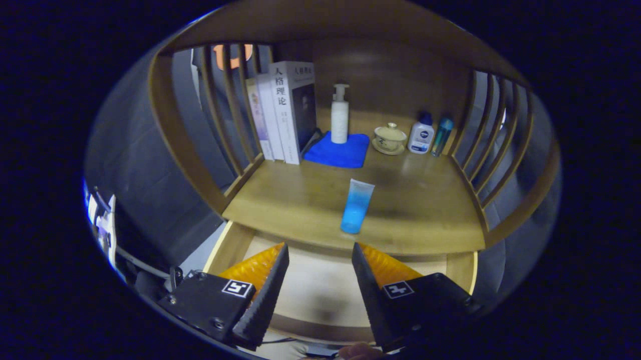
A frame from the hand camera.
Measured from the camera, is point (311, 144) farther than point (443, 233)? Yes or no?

yes

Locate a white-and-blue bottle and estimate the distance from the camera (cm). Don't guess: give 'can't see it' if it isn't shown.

(421, 134), 35cm

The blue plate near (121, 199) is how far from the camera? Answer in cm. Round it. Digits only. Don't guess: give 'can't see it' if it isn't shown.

can't see it

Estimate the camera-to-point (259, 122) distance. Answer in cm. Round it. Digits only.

30

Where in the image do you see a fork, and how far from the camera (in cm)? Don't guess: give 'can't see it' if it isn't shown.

can't see it

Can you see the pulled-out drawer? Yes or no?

yes

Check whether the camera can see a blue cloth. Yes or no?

yes

